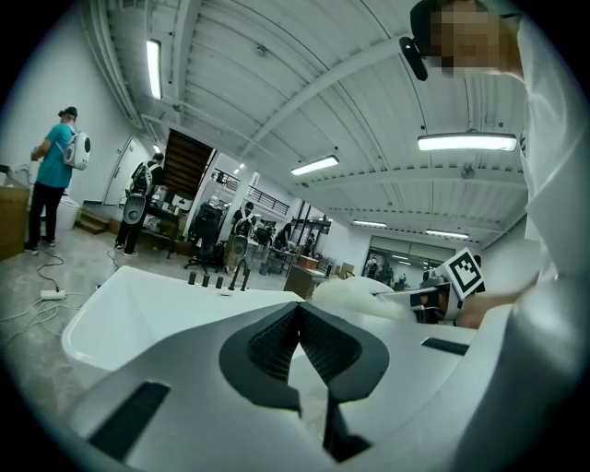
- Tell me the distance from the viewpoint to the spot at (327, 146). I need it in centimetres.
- 216.5 centimetres
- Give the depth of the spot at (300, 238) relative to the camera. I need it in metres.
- 5.028 metres
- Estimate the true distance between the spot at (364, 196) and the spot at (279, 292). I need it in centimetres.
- 333.9 centimetres
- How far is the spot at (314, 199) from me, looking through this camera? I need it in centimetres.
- 449.4 centimetres
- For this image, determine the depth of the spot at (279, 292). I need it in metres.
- 1.321 metres
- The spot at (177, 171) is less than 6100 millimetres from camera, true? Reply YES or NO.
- YES
